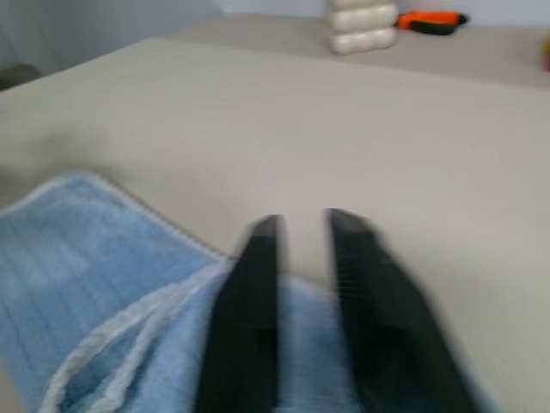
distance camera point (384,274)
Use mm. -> approx. 70 mm
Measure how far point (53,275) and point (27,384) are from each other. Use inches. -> approx. 2.5 in
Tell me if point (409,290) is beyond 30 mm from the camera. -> yes
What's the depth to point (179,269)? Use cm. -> approx. 19.3 cm
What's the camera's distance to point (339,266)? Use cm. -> approx. 8.1 cm
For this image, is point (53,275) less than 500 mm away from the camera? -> yes
